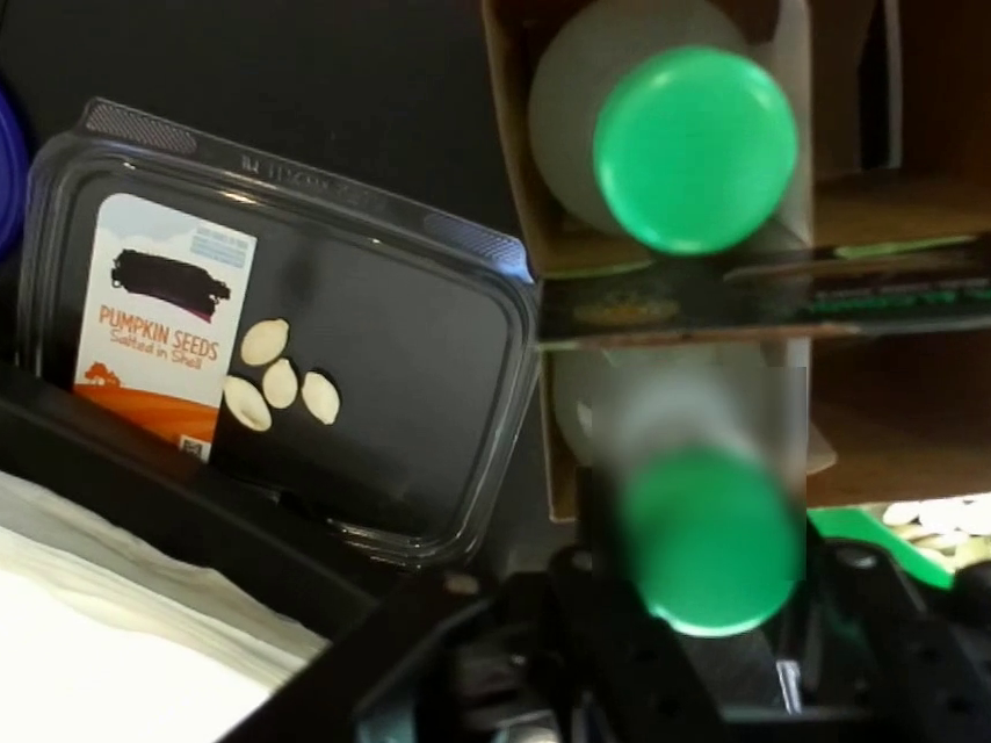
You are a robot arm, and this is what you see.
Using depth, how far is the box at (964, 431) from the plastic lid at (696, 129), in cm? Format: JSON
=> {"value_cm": 12.0}
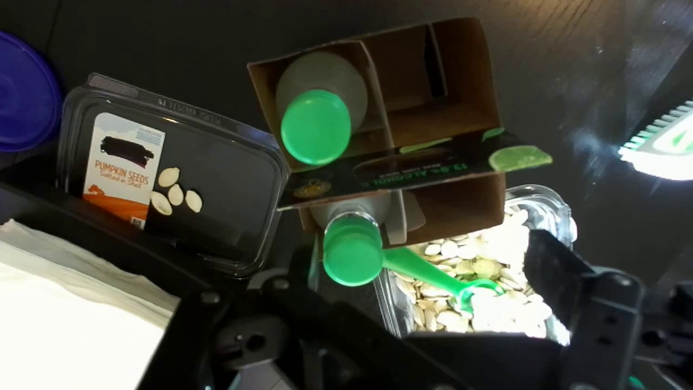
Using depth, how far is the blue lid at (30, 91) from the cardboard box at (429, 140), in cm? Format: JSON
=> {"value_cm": 29.3}
